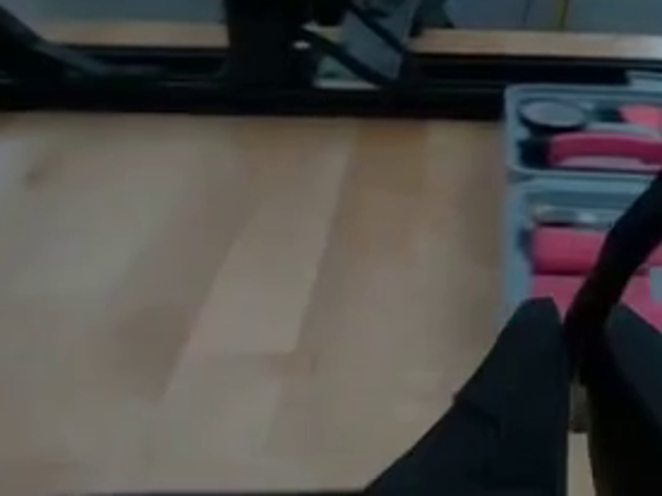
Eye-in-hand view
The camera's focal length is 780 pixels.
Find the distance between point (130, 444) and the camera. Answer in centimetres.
29
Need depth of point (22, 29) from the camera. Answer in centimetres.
53
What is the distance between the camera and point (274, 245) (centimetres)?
39
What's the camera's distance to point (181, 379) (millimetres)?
319
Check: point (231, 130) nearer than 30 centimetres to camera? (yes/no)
No.
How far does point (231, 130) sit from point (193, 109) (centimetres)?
4
